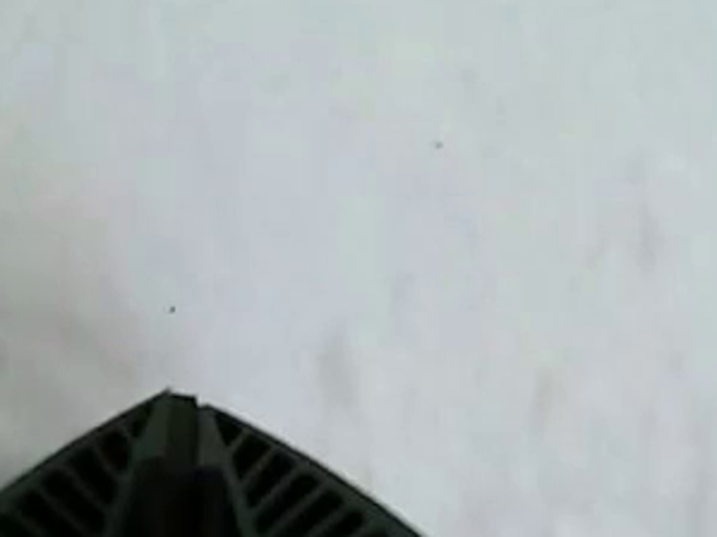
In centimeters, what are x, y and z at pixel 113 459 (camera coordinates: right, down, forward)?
(-2.8, 2.2, 12.0)

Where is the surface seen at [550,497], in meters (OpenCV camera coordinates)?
(0.028, 0.034, 0.164)

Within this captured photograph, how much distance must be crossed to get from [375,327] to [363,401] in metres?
0.011

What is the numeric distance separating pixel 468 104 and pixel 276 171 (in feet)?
0.106

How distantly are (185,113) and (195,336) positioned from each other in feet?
0.113

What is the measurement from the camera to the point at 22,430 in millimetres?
151

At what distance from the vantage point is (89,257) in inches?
6.18

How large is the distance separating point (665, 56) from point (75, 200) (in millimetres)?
96

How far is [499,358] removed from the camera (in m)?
0.166

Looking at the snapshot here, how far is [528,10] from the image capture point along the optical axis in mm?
177

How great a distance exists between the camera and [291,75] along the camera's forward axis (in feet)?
0.550

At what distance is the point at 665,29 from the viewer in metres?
0.180

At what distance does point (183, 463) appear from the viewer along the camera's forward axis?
0.120 m

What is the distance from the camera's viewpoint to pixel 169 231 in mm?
160

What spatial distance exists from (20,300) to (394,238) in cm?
5.7

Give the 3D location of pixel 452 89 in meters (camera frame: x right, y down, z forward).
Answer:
(0.015, -0.028, 0.172)

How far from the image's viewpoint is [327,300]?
0.533 feet
